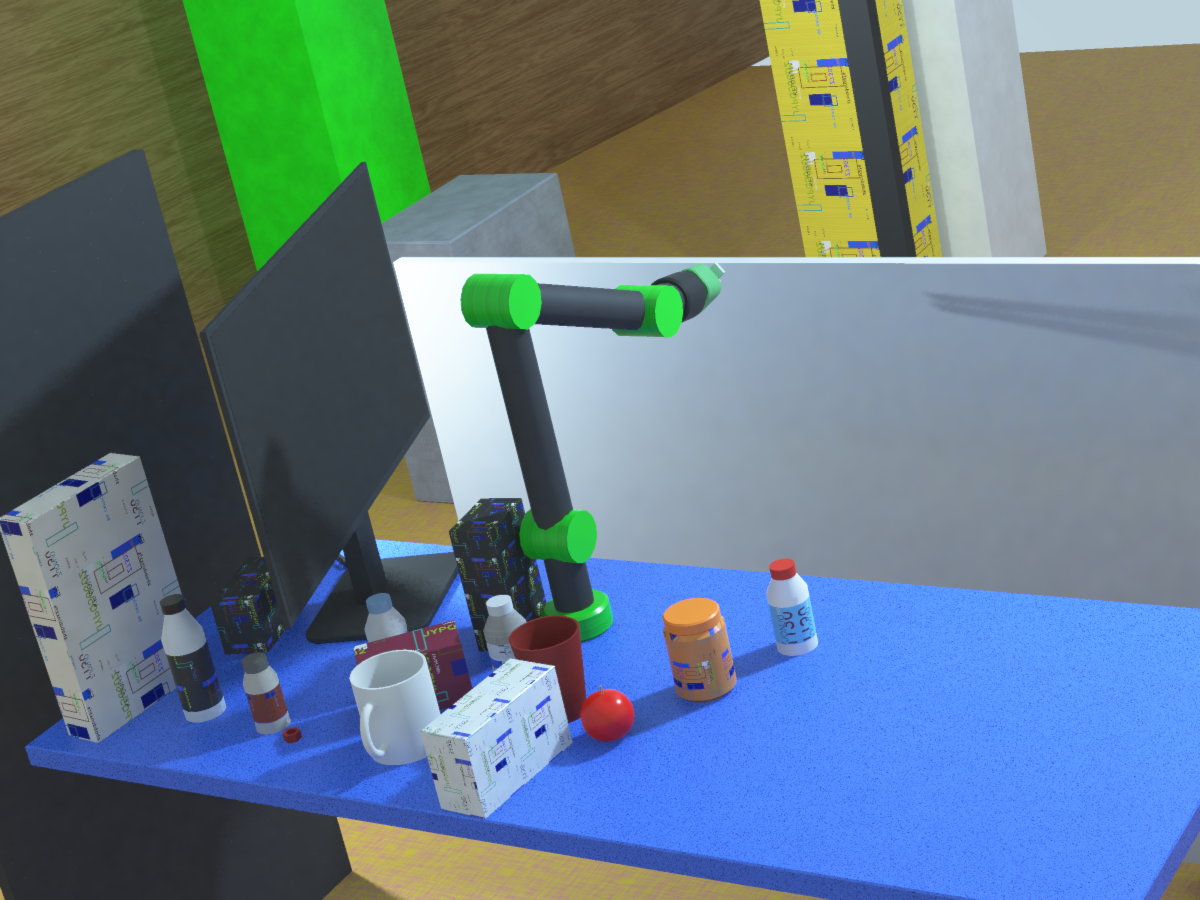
| the nut at (292, 735) z distance from camera | 2.80 m |
| depth reading for the jar at (698, 650) | 2.66 m |
| the spot at (18, 28) farther than the spot at (789, 595) by | 2.98 m |
| the bottle at (190, 662) depth value | 2.87 m |
| relative depth the spot at (5, 371) wrt the spot at (623, 855) | 0.57 m |
| nearer of the spot at (608, 551) and the spot at (604, 615) | the spot at (604, 615) |
